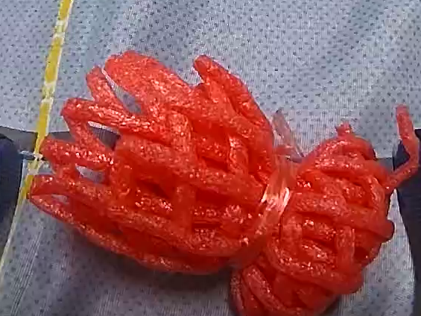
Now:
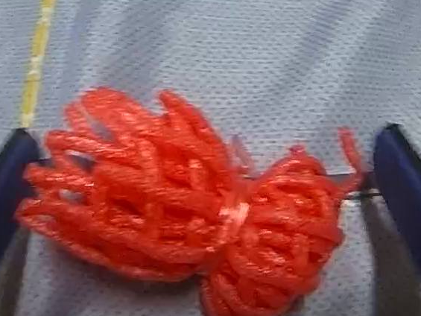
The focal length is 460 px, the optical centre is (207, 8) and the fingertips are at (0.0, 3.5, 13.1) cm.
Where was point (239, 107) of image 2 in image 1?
[282, 80]
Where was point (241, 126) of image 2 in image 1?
[284, 101]
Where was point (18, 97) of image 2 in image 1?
[40, 62]
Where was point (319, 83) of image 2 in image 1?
[369, 57]
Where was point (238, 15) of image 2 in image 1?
out of view
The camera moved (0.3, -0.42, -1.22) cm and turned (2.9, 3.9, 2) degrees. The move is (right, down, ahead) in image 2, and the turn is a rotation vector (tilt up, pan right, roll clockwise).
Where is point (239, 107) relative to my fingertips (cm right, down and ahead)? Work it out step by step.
In image 1: (282, 80)
Lens distortion: small
Corrected for the turn = (282, 80) rotated by (-2.9, -3.9, -2) degrees = (254, 101)
Parallax in x = 254 − 239 = 15 px
Pixels from centre = 254 − 207 = 47 px
Depth = (focal length × move right − pixels from centre × move ahead) ÷ parallax = (460 × 0.3 − 47 × (-1.22)) ÷ 15 = (138 − (-57.34)) ÷ 15 = 195.34 ÷ 15 = 13.0 cm
Right of the camera = (x − centre x) × depth ÷ focal length = (239 − 207) × 13.0 ÷ 460 = 0.9 cm
Down from the camera = (y − centre y) × depth ÷ focal length = (107 − 8) × 13.0 ÷ 460 = 2.8 cm
From the fingertips = (right, down, depth) − fingertips = (0.9, 2.8, 13.0) − (0.0, 3.5, 13.1) = (0.9, -0.7, -0.1) cm
Between the fingers? yes
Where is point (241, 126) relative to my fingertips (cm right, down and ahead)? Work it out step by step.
In image 1: (284, 101)
Lens distortion: small
Corrected for the turn = (284, 101) rotated by (-2.9, -3.9, -2) degrees = (256, 122)
Parallax in x = 256 − 241 = 15 px
Pixels from centre = 256 − 207 = 49 px
Depth = (focal length × move right − pixels from centre × move ahead) ÷ parallax = (460 × 0.3 − 49 × (-1.22)) ÷ 15 = (138 − (-59.78)) ÷ 15 = 197.78 ÷ 15 = 13.2 cm
Right of the camera = (x − centre x) × depth ÷ focal length = (241 − 207) × 13.2 ÷ 460 = 1.0 cm
Down from the camera = (y − centre y) × depth ÷ focal length = (126 − 8) × 13.2 ÷ 460 = 3.4 cm
From the fingertips = (right, down, depth) − fingertips = (1.0, 3.4, 13.2) − (0.0, 3.5, 13.1) = (1.0, -0.1, 0.1) cm
Between the fingers? yes
